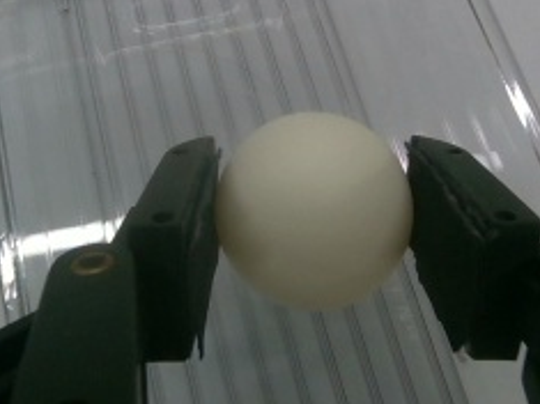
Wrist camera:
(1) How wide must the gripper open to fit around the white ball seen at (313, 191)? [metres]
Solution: I'd put it at 0.035 m.
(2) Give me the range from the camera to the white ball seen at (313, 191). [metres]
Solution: 0.086 m, roughly.
